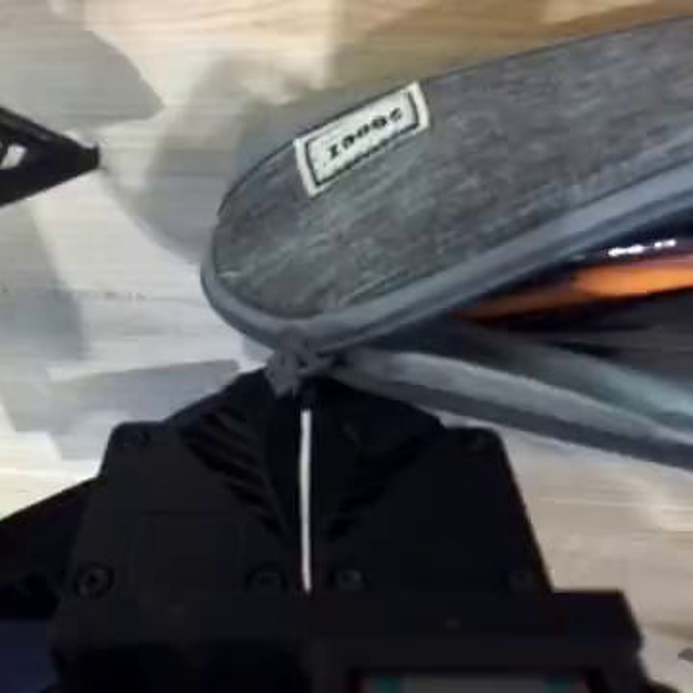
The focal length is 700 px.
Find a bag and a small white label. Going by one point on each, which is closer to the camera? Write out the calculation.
Bag: pixel (520, 162), depth ≈ 14.5 cm
Small white label: pixel (393, 118), depth ≈ 18.0 cm
Comparison: 14.5 < 18.0
Answer: bag
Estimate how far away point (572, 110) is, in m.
0.147
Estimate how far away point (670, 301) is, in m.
0.213
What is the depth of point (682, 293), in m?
0.214
